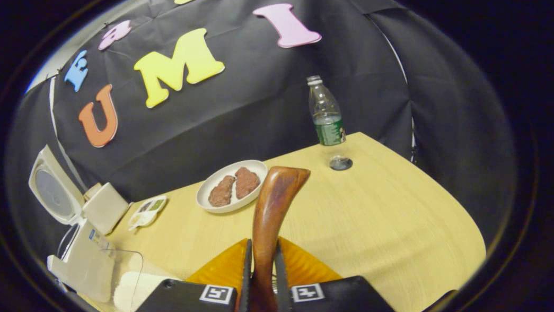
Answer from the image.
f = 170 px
depth at the spot at pixel <124, 235>: 32.1 cm.
depth reading for the spot at pixel <129, 87>: 43.7 cm.
the spot at pixel <146, 94> distance to camera: 47.0 cm.
Euclidean the spot at pixel <146, 94>–the spot at pixel <161, 258>: 63.9 cm.
measured depth of the spot at pixel <289, 129>: 58.6 cm.
